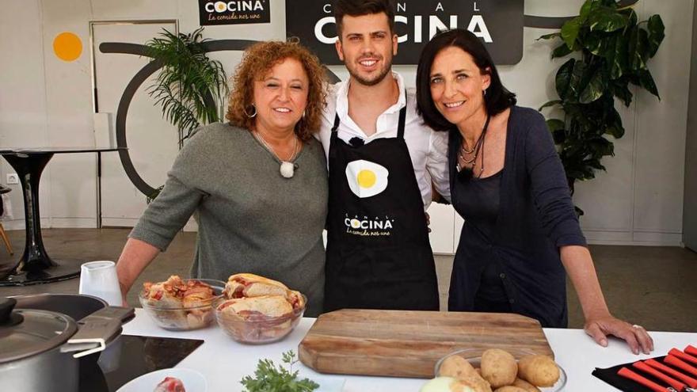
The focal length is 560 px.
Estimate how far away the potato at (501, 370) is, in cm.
93.0
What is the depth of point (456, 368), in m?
0.923
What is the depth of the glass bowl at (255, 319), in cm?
127.0
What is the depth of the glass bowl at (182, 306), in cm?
136.9
